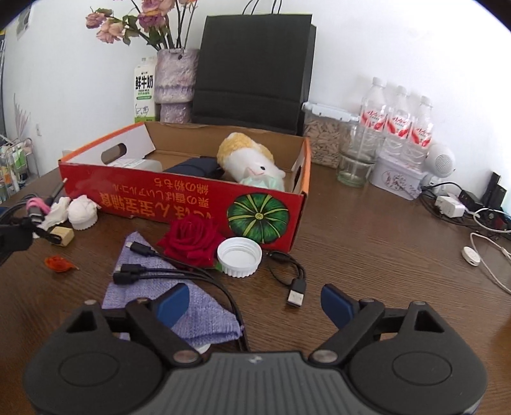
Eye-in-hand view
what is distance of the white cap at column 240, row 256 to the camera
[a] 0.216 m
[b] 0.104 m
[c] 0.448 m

a

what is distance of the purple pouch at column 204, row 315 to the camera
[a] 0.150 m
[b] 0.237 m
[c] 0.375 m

a

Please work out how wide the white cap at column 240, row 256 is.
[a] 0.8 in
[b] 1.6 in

b

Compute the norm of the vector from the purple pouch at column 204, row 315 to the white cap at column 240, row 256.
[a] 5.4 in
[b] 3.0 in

b

